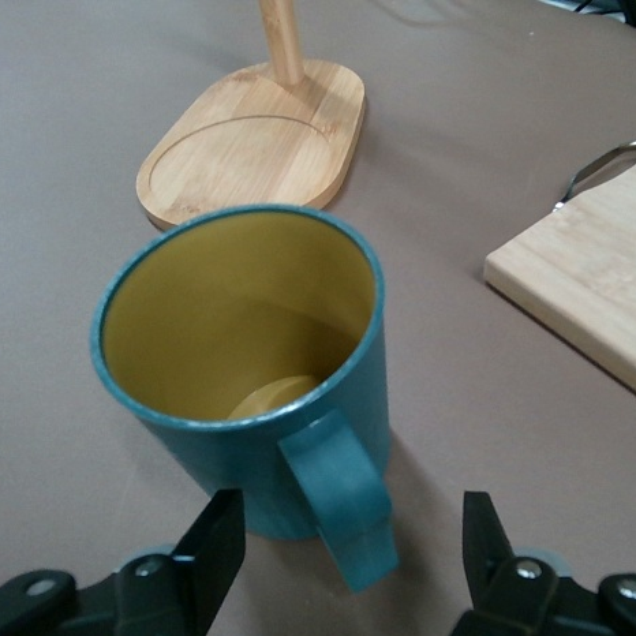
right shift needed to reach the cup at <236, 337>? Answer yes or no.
no
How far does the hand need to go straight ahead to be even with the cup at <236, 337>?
The remaining forward travel before the fingers are even with the cup at <236, 337> is 0.054 meters.
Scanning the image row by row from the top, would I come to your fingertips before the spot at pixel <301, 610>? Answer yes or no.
Yes.
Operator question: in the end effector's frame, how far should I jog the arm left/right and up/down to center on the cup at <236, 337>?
Aligning the claw with the cup at <236, 337> in the gripper's own frame takes 0.050 meters left and 0.056 meters up.
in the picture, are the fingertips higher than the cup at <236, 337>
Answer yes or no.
No.
